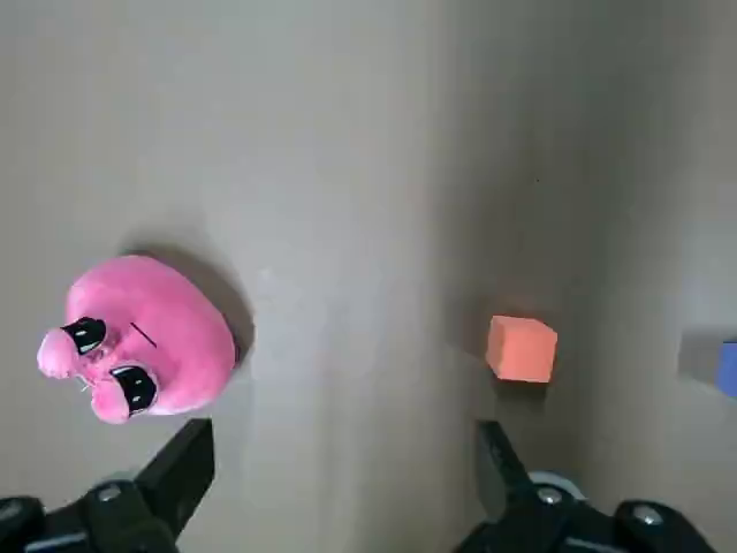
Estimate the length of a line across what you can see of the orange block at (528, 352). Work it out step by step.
True size ≈ 8.3 cm
Edges: (485, 348), (556, 356)
Size in pixels = sqrt((556 - 485)^2 + (356 - 348)^2) = 71 px
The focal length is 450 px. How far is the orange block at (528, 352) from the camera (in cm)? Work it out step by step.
Depth = focal length * true size / size in pixels = 450 * 8.3 / 71 = 52.6 cm
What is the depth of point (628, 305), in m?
0.561
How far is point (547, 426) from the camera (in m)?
0.594
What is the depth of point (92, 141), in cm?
53.0
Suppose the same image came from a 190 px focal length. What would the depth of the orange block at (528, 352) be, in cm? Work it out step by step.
Depth = focal length * true size / size in pixels = 190 * 8.3 / 71 = 22.2 cm
